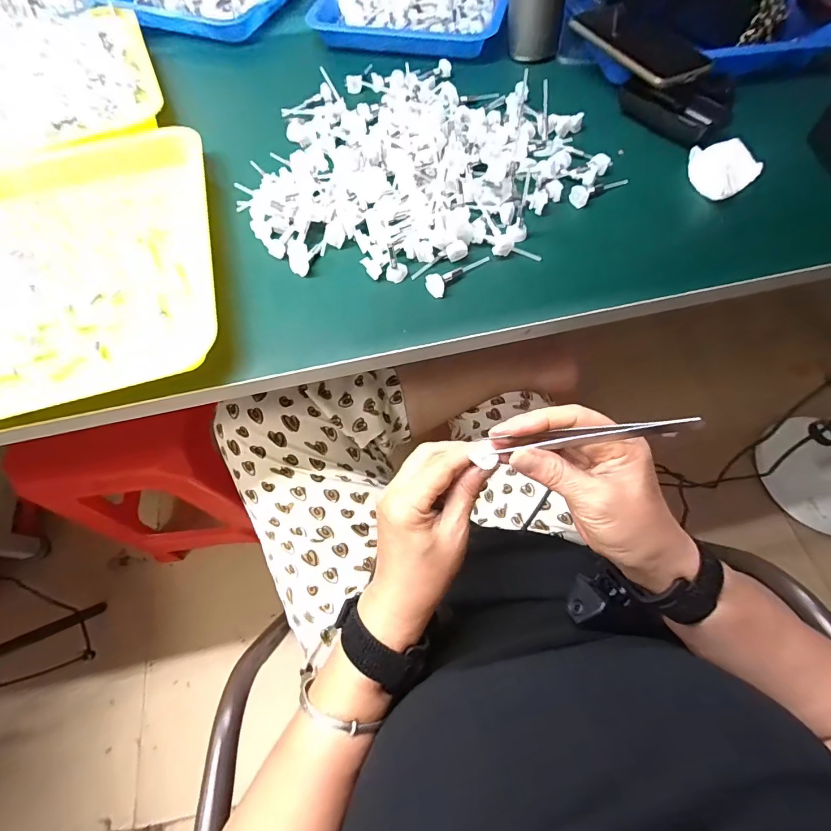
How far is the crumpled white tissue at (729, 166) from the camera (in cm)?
40.5
